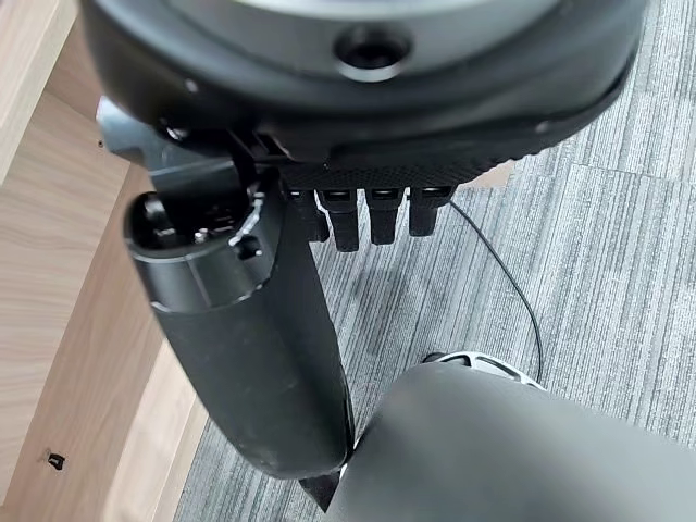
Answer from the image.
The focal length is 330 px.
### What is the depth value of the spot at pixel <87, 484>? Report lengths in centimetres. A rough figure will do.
Maybe 56 cm.

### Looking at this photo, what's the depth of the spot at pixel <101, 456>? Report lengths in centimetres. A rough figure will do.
Its depth is about 56 cm.

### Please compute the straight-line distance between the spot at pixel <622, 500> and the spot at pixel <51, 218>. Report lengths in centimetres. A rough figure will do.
approx 73 cm

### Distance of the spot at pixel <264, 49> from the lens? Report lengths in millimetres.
40 mm, roughly.

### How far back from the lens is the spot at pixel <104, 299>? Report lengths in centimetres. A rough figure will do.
61 cm, roughly.

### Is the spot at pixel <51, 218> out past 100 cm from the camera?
no

